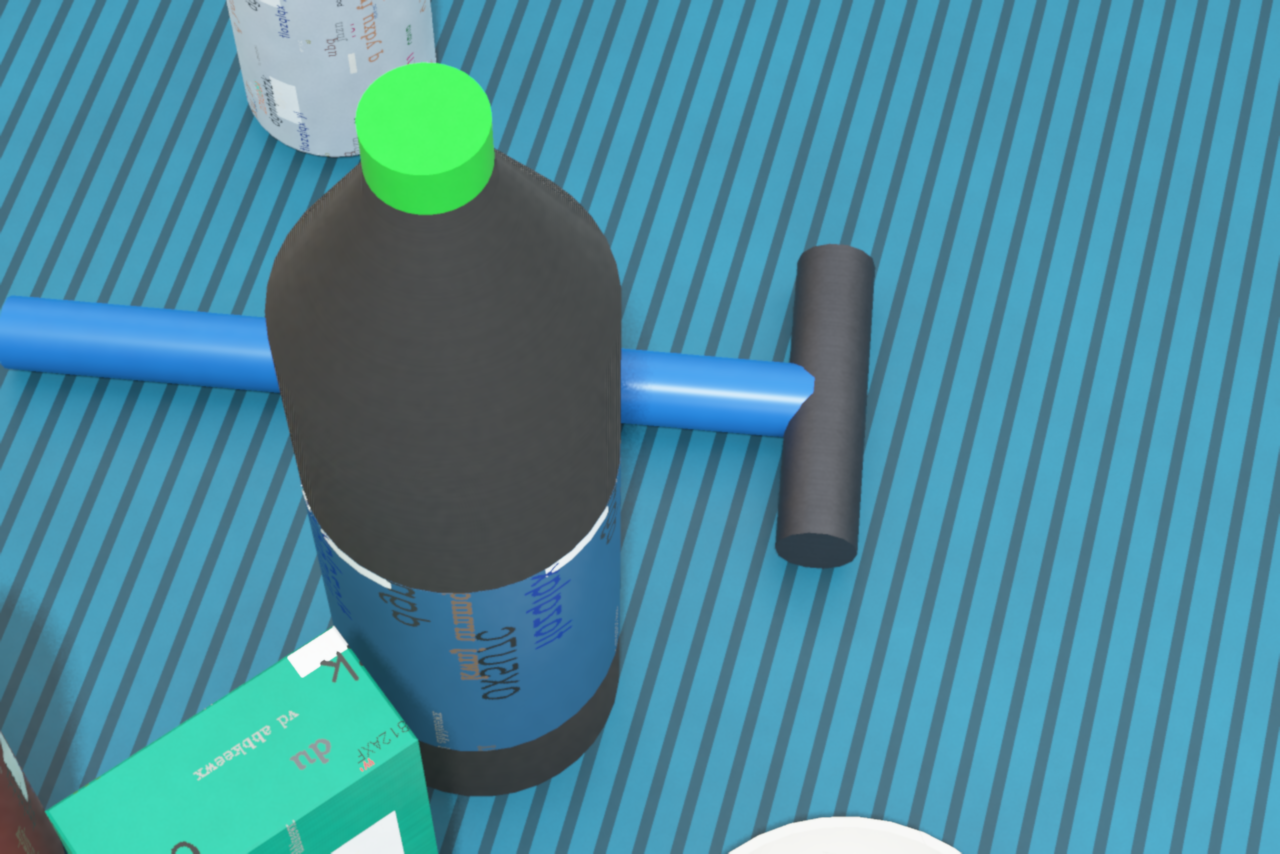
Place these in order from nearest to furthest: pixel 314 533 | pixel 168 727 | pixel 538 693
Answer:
pixel 314 533, pixel 538 693, pixel 168 727

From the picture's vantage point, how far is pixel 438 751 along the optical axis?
2.644 feet

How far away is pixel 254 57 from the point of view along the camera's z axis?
0.907 meters

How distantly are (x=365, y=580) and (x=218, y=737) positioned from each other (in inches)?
2.72

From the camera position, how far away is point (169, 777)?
2.152 ft

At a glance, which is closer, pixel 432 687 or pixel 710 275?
pixel 432 687

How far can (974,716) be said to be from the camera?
85.1 cm

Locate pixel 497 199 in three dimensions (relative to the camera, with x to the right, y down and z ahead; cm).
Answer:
(-3.3, -5.2, 60.4)

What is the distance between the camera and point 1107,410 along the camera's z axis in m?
0.904

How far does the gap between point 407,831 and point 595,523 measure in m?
0.097

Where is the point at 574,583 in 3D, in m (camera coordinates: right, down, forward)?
(-0.018, 0.043, 0.726)

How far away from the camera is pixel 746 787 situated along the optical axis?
0.839 meters

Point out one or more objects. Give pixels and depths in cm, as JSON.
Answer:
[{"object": "bottle", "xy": [459, 433], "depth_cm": 62.8}]

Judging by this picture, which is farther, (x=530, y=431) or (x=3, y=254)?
(x=3, y=254)

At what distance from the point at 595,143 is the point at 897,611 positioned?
21.0cm

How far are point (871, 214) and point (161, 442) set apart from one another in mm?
261

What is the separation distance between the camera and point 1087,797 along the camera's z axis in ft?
2.751

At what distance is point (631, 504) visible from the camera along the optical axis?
0.886m
